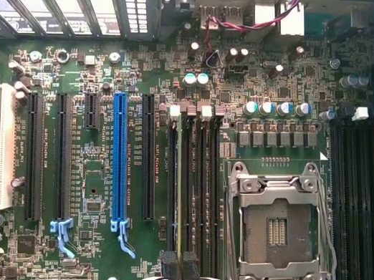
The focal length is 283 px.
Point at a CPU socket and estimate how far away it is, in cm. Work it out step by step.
Pixel: (277, 230)
Edge pixels: (225, 231), (329, 232)
Apparent span = √((329 − 225)² + (232 − 231)²) = 104 px
True span ≈ 7.8 cm
Depth = focal length × true span ÷ apparent span = 283 × 7.8 ÷ 104 = 21.2 cm
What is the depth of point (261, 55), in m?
0.220
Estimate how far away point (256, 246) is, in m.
0.208
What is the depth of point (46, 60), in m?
0.211
